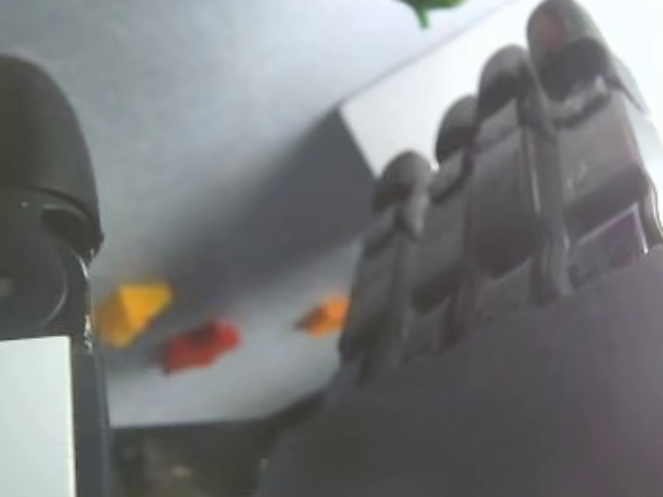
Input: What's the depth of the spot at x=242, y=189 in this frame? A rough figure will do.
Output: Roughly 33 centimetres.
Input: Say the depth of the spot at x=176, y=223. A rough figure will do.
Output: Roughly 33 centimetres.
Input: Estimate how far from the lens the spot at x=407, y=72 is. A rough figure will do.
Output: Roughly 29 centimetres.
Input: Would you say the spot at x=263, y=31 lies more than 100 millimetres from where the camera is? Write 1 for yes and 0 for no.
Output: 1
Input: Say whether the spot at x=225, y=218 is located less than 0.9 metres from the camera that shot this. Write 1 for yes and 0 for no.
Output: 1
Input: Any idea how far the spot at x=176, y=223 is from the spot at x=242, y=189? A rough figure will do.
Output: Roughly 4 centimetres.
